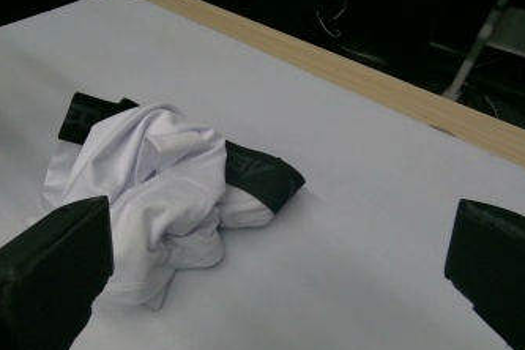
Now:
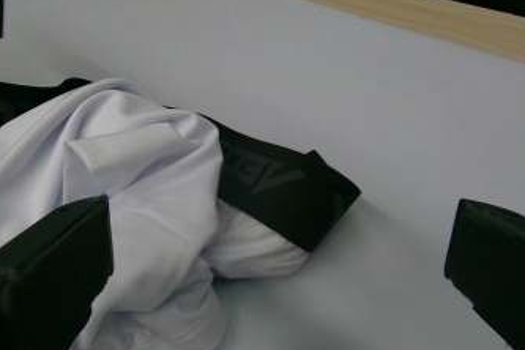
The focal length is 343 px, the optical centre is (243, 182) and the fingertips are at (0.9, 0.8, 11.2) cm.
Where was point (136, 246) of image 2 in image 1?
[182, 195]
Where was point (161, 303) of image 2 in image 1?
[190, 231]
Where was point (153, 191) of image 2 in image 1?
[189, 169]
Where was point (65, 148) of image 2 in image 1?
[142, 139]
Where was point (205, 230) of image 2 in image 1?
[220, 191]
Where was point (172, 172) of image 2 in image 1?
[199, 160]
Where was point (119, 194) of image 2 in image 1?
[167, 169]
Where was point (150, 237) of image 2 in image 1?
[190, 191]
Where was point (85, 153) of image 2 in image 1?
[156, 142]
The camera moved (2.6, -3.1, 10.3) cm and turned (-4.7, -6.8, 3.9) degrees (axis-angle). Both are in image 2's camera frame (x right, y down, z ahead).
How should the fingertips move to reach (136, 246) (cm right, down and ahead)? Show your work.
Match in image 1: (182, 195)
Lens distortion: small
With the camera's turn undone = (182, 195) rotated by (4.7, 6.8, -3.9) degrees = (223, 170)
Shift in x = 223 − 136 = 87 px
Pixels from centre = 223 − 243 = -20 px
Depth = (focal length × move right − pixels from centre × move ahead) / shift = (343 × 2.6 − (-20) × 10.3) / 87 = (891.8 − (-206)) / 87 = 1097.8 / 87 = 12.6 cm
Right of the camera = (x − centre x) × depth / focal length = (136 − 243) × 12.6 / 343 = -3.9 cm
Down from the camera = (y − centre y) × depth / focal length = (246 − 182) × 12.6 / 343 = 2.4 cm
Offset = (right, down, depth) − fingertips = (-3.9, 2.4, 12.6) − (0.9, 0.8, 11.2) = (-4.8, 1.6, 1.4) cm
Would the fingertips close on that exact spot? no
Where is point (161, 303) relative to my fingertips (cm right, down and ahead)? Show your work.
Match in image 1: (190, 231)
Lens distortion: small
With the camera's turn undone = (190, 231) rotated by (4.7, 6.8, -3.9) degrees = (234, 204)
Shift in y = 204 − 303 = -99 px
Pixels from centre = 204 − 182 = 22 px
Depth = (focal length × move down − pixels from centre × move ahead) / shift = (343 × (-3.1) − 22 × 10.3) / (-99) = (-1063.3 − 226.6) / (-99) = -1289.9 / (-99) = 13.0 cm
Right of the camera = (x − centre x) × depth / focal length = (161 − 243) × 13.0 / 343 = -3.1 cm
Down from the camera = (y − centre y) × depth / focal length = (303 − 182) × 13.0 / 343 = 4.6 cm
Offset = (right, down, depth) − fingertips = (-3.1, 4.6, 13.0) − (0.9, 0.8, 11.2) = (-4.0, 3.8, 1.8) cm
Would the fingertips close on that exact spot? no
